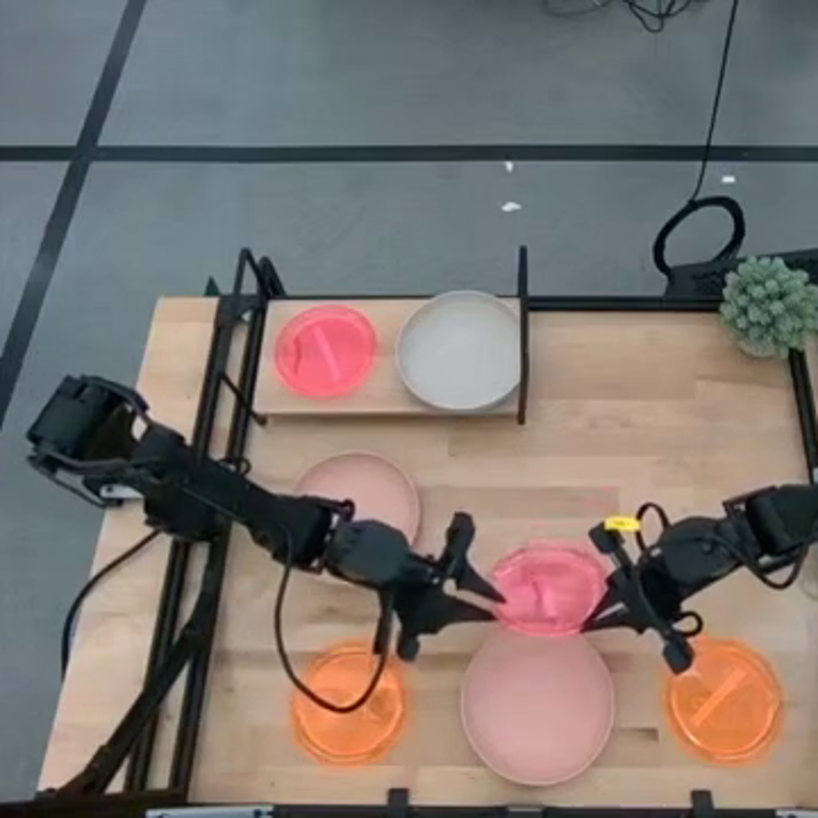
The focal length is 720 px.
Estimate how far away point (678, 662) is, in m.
0.769
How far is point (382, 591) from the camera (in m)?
0.813
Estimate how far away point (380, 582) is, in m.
0.810
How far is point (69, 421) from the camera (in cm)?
66.7
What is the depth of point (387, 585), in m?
0.811
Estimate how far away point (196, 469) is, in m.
0.705
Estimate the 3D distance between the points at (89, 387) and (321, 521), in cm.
26.5
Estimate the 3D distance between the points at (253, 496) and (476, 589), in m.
0.273
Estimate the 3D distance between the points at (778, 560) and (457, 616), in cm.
36.4
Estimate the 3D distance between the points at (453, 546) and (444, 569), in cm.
4.1
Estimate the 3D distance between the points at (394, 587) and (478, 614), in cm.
11.4
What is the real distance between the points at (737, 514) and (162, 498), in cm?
65.5
